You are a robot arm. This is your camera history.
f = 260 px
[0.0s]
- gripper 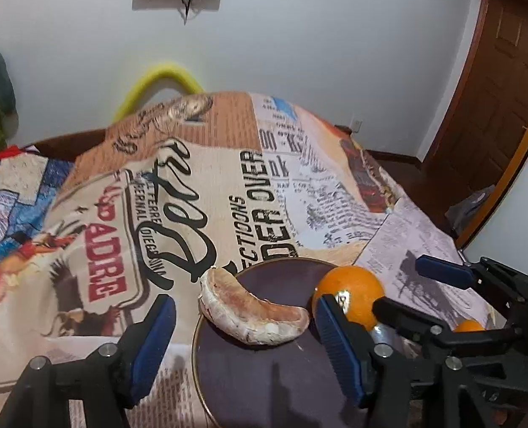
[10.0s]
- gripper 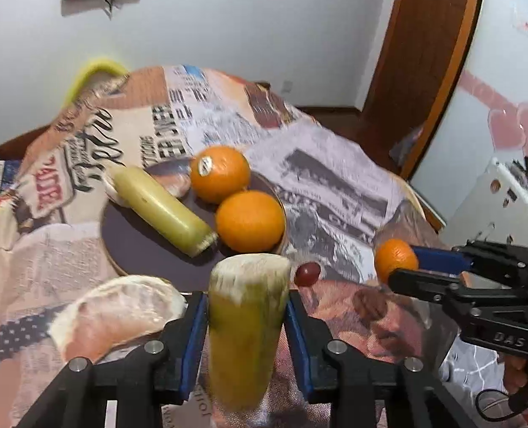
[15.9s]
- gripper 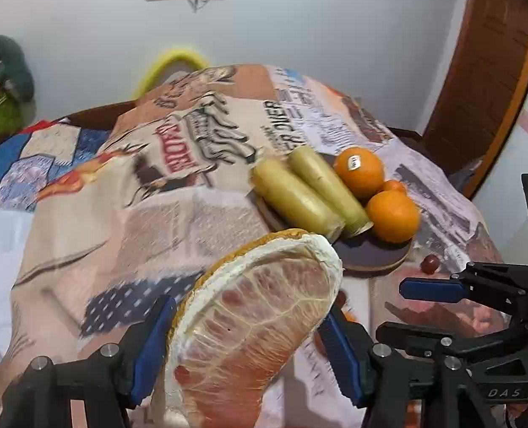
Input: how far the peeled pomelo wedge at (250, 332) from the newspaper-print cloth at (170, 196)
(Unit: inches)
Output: approx. 7.9 inches
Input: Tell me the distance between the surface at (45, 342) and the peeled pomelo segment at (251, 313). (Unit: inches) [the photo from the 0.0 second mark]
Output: approx. 7.8 inches
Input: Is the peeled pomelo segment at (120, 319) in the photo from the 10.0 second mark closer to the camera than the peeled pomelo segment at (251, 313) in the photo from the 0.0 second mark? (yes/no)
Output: yes
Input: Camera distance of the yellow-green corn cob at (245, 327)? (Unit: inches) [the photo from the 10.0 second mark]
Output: approx. 3.8 inches
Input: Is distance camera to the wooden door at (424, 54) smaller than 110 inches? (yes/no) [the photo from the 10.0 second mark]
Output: yes
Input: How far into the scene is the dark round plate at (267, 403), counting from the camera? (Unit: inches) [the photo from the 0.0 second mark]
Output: approx. 6.2 inches
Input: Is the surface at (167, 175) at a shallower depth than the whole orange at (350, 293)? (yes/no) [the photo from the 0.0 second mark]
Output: no
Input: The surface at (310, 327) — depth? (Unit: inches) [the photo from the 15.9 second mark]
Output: approx. 3.7 inches
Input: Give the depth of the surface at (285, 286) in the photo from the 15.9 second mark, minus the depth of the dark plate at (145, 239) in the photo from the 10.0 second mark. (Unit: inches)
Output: -5.5 inches
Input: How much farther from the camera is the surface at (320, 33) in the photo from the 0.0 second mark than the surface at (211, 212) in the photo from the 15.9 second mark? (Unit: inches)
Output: 36.3 inches
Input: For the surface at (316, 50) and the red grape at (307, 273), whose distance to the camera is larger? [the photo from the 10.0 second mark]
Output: the surface at (316, 50)
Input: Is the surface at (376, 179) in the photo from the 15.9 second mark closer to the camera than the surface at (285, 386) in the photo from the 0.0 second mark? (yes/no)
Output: no
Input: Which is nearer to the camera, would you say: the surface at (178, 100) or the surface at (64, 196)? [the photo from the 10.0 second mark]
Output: the surface at (64, 196)
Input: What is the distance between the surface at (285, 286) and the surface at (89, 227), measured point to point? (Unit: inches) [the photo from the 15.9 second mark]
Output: approx. 9.7 inches
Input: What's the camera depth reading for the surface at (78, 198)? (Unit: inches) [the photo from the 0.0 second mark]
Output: approx. 13.4 inches
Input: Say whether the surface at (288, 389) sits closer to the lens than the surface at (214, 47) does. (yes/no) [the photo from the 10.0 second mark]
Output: yes
